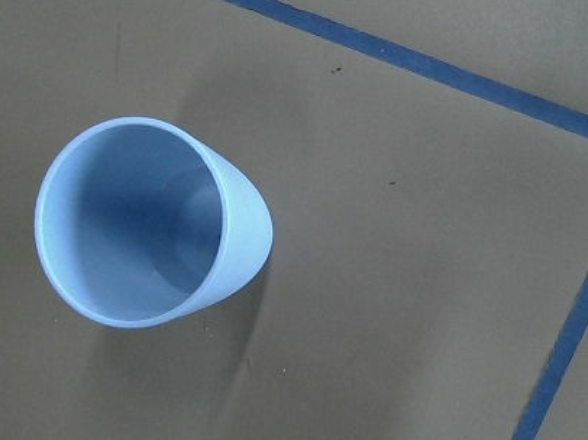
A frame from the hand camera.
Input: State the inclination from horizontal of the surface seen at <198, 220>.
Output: 15 deg
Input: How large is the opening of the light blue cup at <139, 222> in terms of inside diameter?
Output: 7.4 cm
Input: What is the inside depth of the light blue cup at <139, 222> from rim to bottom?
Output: 9.7 cm
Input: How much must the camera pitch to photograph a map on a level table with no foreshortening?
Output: 14 deg
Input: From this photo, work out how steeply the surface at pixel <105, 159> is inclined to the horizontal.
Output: 86 deg
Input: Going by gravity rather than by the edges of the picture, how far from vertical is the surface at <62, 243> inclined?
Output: 3 deg
